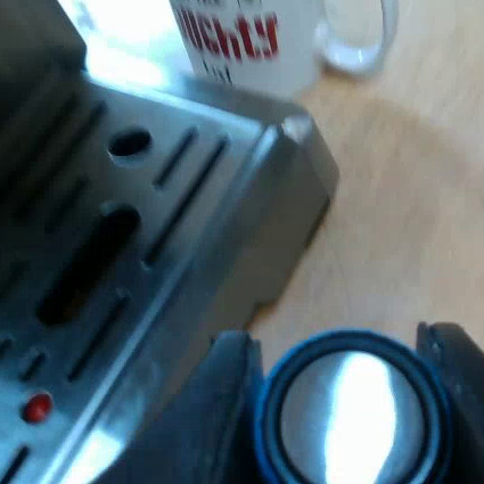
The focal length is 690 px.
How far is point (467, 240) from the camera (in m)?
0.319
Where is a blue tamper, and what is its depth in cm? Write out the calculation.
Location: (349, 417)
Edge pixels: (256, 407), (449, 407)
Apparent size = 449 - 256 = 193 px
Physical size: about 2.5 cm
Depth = focal length * physical size / apparent size = 690 * 2.5 / 193 = 8.9 cm
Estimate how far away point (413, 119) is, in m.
0.365
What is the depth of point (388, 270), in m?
0.315
